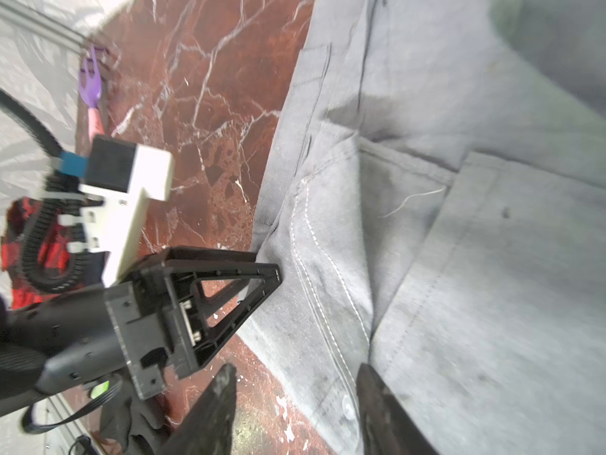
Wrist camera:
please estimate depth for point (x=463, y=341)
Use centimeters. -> I'd say 13 centimeters.
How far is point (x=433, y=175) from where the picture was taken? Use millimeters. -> Around 142 millimeters.
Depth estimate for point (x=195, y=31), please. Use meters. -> It's 0.31 meters away.
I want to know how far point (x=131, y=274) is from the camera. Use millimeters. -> Approximately 151 millimeters.
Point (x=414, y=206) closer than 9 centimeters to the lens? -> no
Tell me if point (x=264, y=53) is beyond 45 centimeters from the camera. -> no
